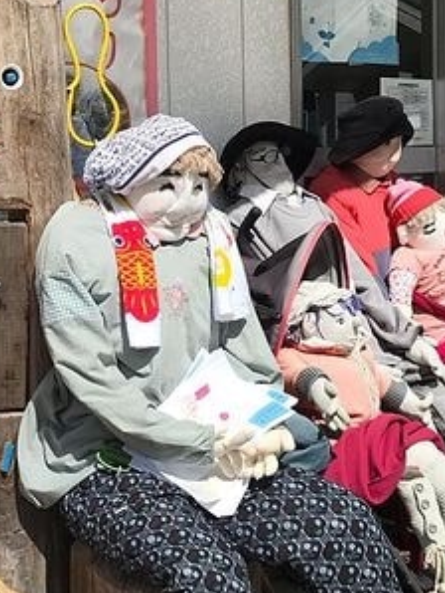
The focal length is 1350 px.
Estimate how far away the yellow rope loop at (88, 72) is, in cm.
362.3
